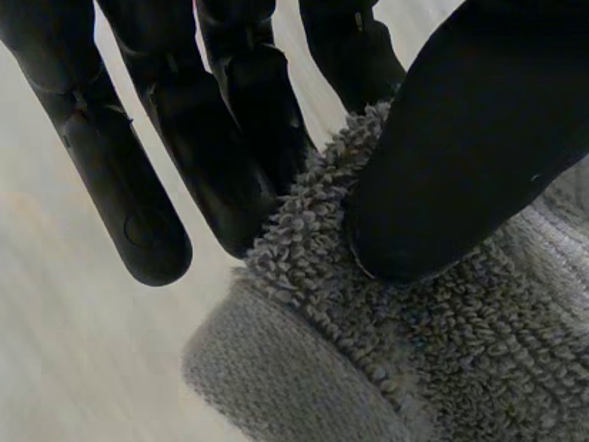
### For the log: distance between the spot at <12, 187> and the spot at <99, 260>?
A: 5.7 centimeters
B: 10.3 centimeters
B

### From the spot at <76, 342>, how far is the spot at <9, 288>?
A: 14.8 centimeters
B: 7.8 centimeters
B

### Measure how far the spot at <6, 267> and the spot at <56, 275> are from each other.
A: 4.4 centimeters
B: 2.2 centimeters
A

